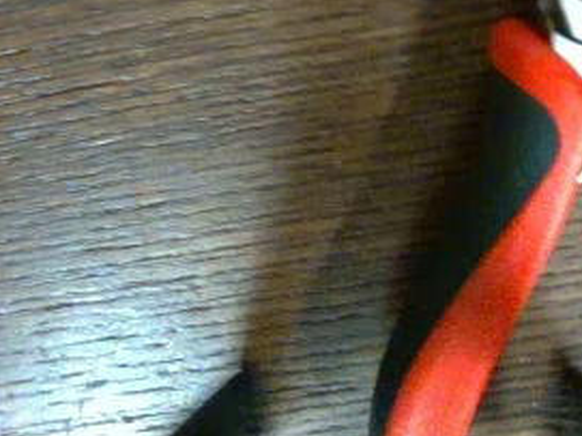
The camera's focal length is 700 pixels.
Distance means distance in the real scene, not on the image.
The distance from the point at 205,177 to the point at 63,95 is 1.8 cm.
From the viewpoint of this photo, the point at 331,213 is 8.6 cm away.
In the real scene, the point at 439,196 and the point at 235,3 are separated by 3.2 cm, point to point.
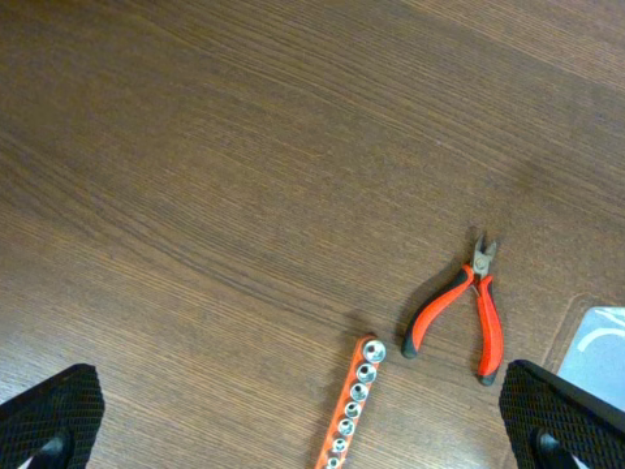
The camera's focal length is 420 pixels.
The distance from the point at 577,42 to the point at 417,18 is 13.6 cm.
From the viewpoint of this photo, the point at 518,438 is 9.0 cm away.
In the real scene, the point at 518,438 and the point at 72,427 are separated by 9.2 cm, point to point.
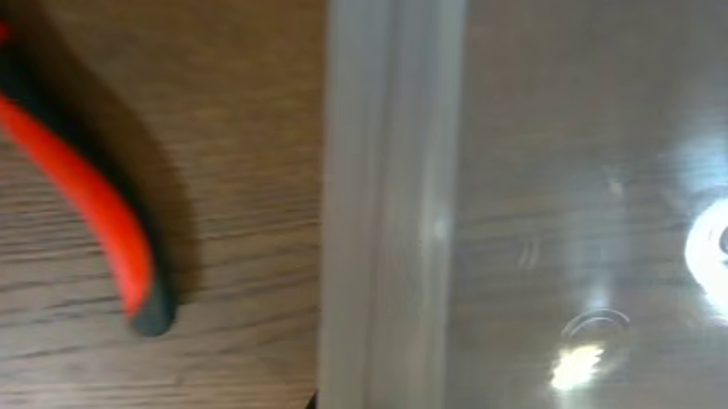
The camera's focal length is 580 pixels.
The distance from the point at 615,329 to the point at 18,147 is 16.3 cm.
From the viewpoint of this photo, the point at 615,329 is 15.9 cm away.
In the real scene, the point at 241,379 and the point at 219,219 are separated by 4.8 cm, point to point.
